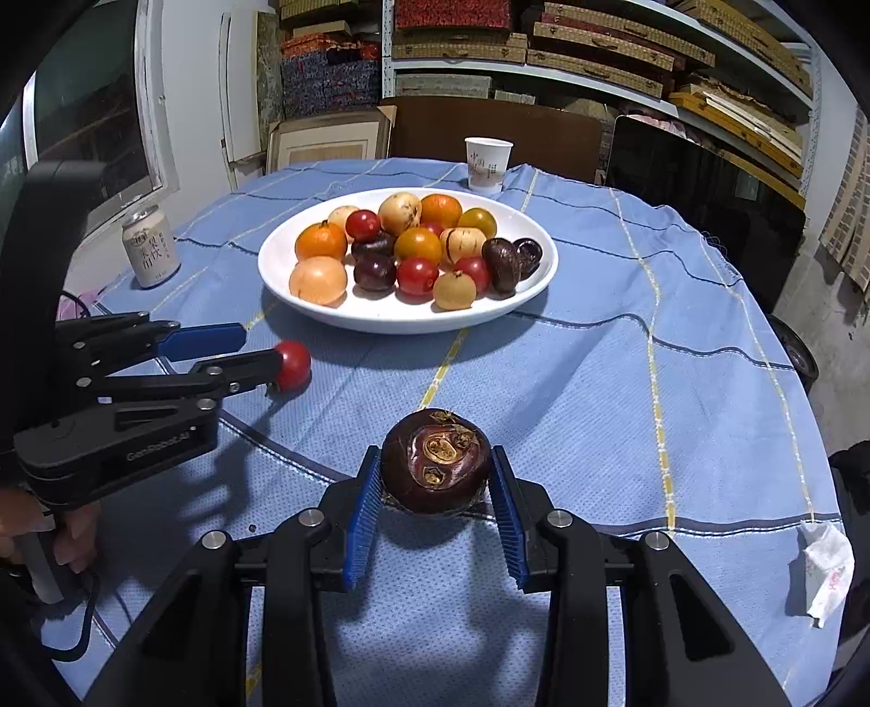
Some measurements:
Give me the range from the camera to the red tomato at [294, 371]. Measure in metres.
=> Maybe 0.177 m.
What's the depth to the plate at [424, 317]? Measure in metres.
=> Roughly 0.183 m.
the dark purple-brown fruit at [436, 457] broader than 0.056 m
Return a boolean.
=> False
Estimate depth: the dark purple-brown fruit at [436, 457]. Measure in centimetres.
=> Somewhere near 10.8 cm.
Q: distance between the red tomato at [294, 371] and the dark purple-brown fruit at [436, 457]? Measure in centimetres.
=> Best guess: 10.9 cm.
